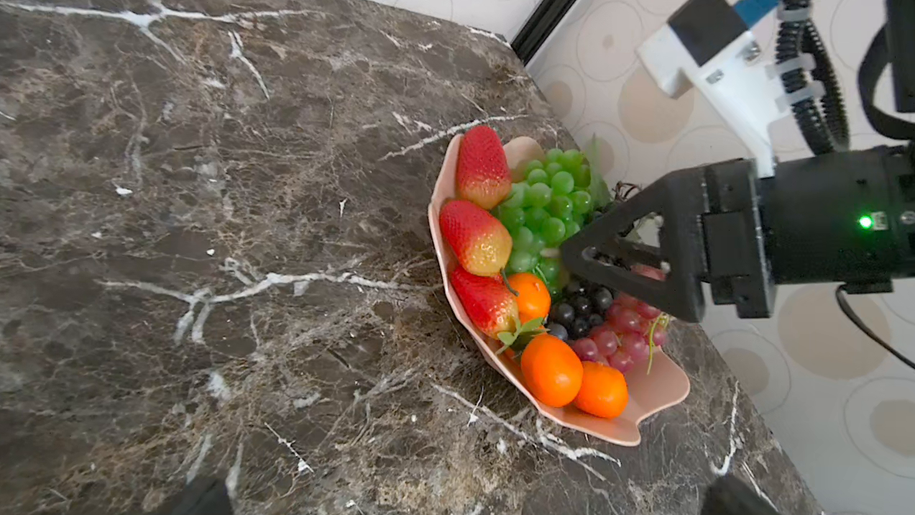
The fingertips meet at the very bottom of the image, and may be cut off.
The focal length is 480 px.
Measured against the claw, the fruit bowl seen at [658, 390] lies right.
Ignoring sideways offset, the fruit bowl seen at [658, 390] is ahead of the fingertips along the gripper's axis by 212 millimetres.
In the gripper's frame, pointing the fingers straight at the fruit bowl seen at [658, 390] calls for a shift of 149 millimetres to the right and 177 millimetres down.
